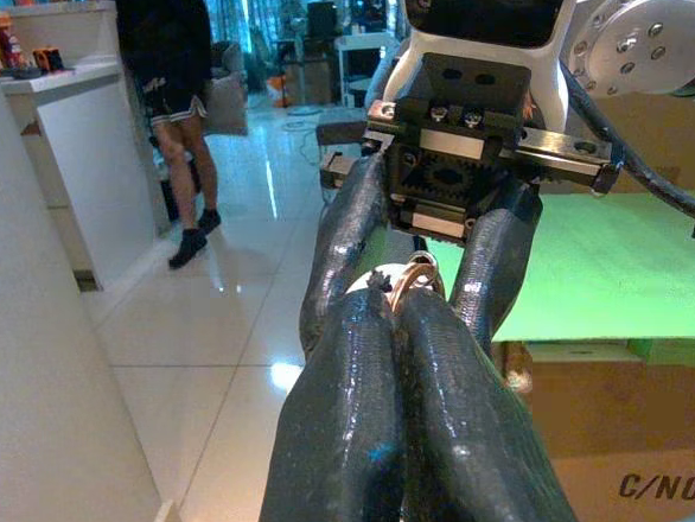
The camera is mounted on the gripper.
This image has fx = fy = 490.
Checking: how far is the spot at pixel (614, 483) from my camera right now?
Looks like 64.0 centimeters.

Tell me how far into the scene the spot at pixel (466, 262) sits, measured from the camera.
That's 12.4 centimeters.

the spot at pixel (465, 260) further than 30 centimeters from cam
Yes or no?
no

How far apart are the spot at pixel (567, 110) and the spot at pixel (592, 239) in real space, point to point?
63.4 centimeters

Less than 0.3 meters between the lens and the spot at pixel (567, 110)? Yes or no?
yes

